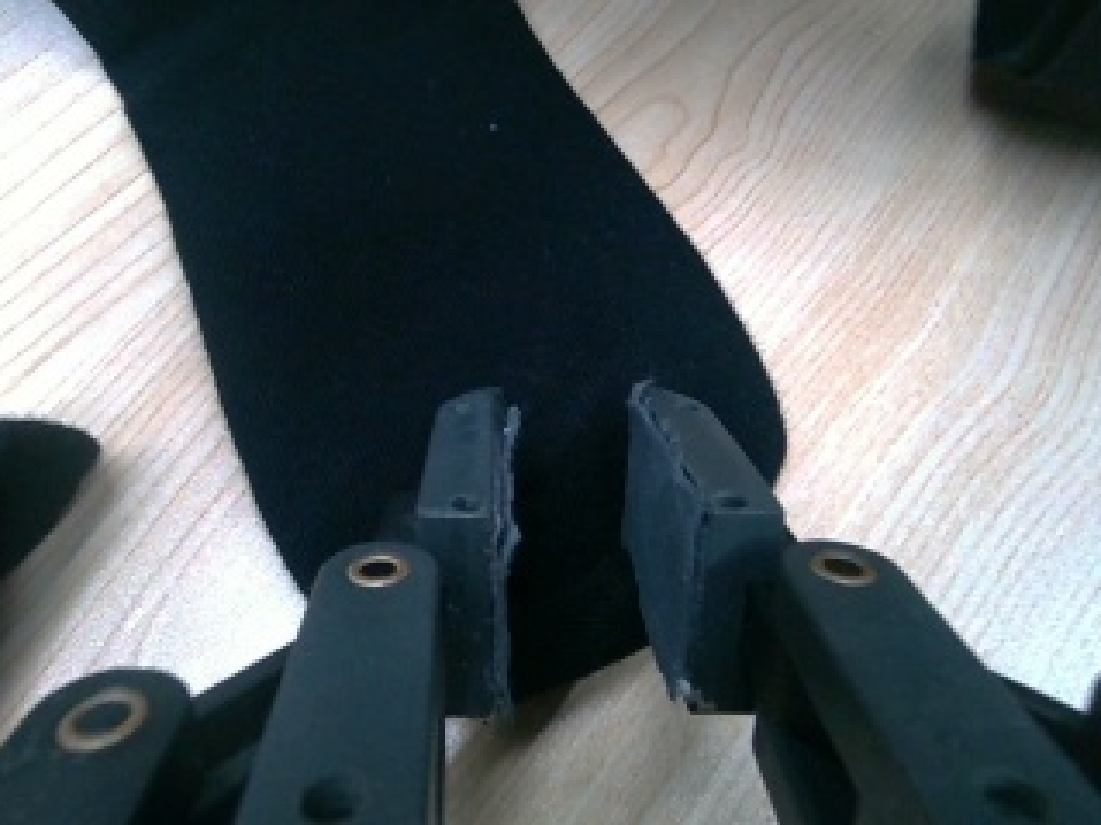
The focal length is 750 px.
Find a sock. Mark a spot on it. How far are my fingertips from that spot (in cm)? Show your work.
Where the fingertips would meet: at (554, 460), depth ≈ 11.4 cm
Sock: at (436, 250), depth ≈ 12.6 cm
Forward = object depth − fingertip depth = 12.6 − 11.4 = 1.2 cm
Right of the fingertips ≈ -1.9 cm
Down from the fingertips ≈ -3.4 cm
Straight-line distance = √(forward² + right² + down²) = √(1.2² + (-1.9)² + (-3.4)²) = 4.1 cm
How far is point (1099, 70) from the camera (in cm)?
13.5
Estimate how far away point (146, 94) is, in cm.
15.5
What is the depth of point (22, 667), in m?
0.105
